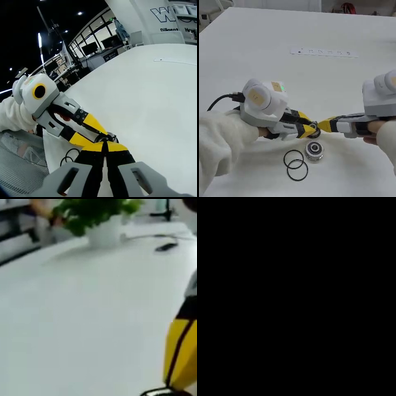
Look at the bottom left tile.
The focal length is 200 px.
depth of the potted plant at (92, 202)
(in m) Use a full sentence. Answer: In camera coordinates, the potted plant at (92, 202) has a depth of 0.679 m.
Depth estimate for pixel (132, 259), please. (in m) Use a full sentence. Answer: From where the picture was taken, pixel (132, 259) is about 0.544 m away.
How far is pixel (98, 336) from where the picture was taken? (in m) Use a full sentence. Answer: The depth of pixel (98, 336) is 0.238 m.
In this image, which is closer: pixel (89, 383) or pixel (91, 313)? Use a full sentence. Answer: Of the two, pixel (89, 383) and pixel (91, 313), the one nearest the camera is pixel (89, 383).
